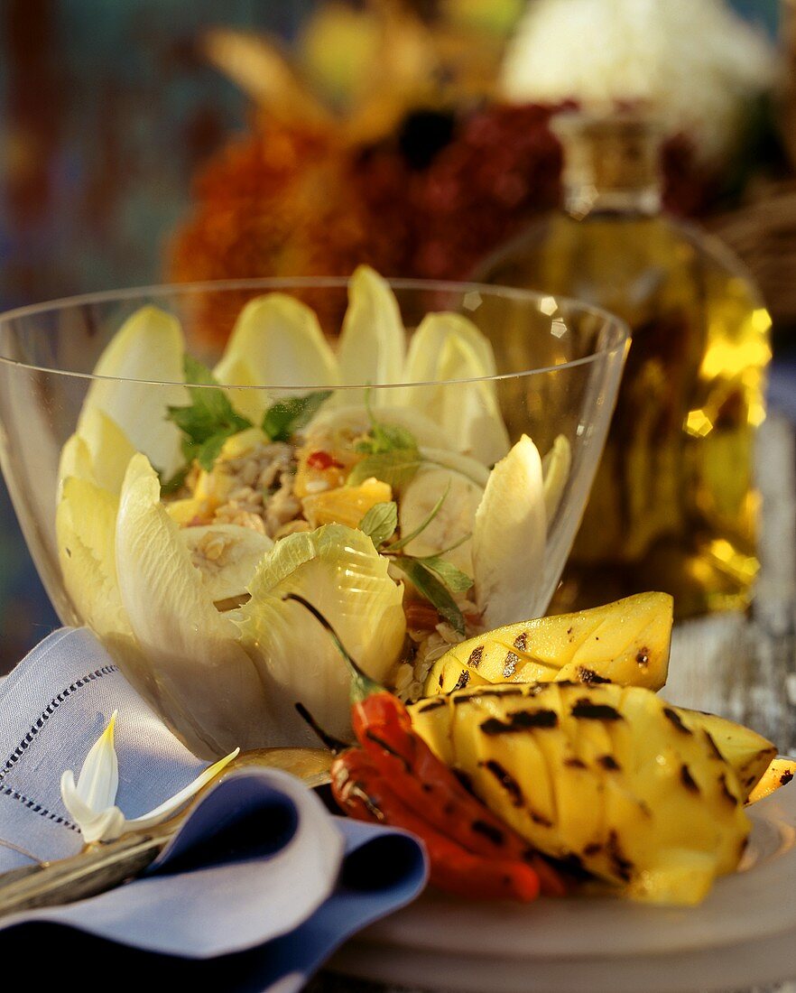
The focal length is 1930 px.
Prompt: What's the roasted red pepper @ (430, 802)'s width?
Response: 2.2 cm

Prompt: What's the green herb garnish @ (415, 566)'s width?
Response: 2.5 cm

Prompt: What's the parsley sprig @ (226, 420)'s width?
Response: 3.7 cm

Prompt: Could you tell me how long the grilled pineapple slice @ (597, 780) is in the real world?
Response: 9.8 cm

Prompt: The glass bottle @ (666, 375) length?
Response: 24.3 cm

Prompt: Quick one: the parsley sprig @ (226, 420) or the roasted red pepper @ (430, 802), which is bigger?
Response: the roasted red pepper

